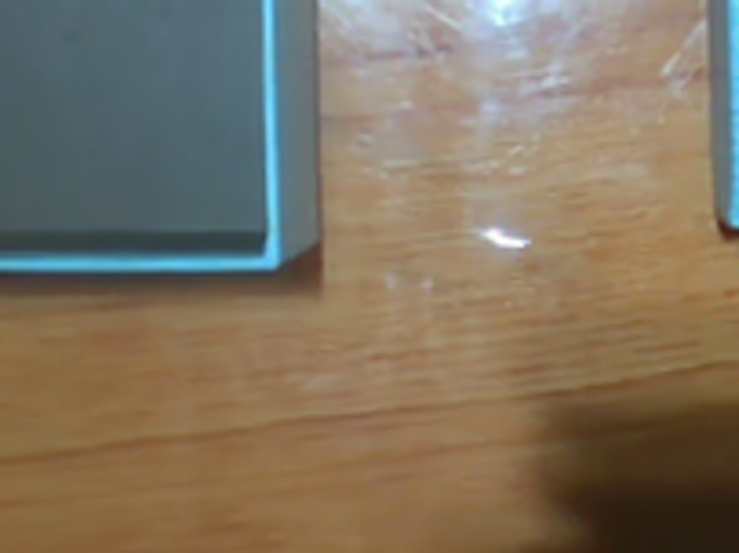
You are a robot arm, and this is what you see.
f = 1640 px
Q1. how far is the surface at (x=136, y=12) from the surface at (x=100, y=427) in real life
A1. 10.9 cm.

Q2. How far is it from the surface at (x=263, y=460) over to the surface at (x=85, y=118)?
A2. 10.1 cm.

Q3. Estimate the camera's range to the surface at (x=649, y=45).
A3. 42.1 cm.

Q4. How much distance separates the camera from the surface at (x=85, y=118)?
A4. 43.4 cm.

Q5. For this image, determine the depth of the surface at (x=100, y=427).
A5. 44.4 cm.

